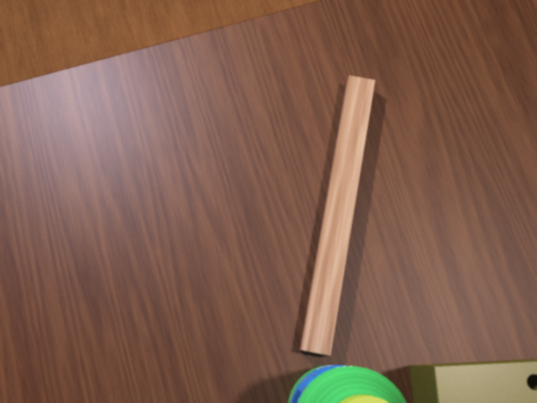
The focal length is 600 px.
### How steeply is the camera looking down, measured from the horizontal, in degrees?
75

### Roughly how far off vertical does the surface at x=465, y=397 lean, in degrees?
90

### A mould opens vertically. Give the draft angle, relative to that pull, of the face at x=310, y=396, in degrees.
26

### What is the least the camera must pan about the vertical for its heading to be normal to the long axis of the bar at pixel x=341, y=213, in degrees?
79

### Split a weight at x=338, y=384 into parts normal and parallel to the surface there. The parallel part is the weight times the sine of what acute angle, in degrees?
63

